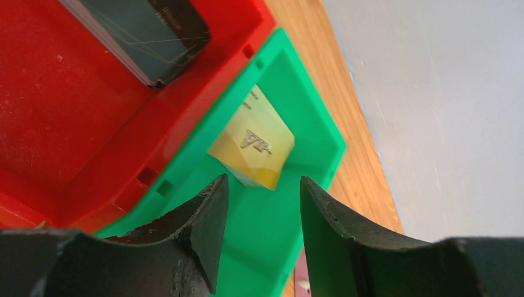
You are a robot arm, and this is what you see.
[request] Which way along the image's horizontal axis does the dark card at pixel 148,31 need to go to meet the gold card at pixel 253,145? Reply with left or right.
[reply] right
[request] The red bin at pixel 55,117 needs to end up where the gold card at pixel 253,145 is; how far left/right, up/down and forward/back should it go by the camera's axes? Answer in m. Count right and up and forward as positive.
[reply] (+0.110, -0.015, +0.059)
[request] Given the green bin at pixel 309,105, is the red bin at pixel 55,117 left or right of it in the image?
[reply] left
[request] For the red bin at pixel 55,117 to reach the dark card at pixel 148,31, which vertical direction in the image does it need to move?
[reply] up
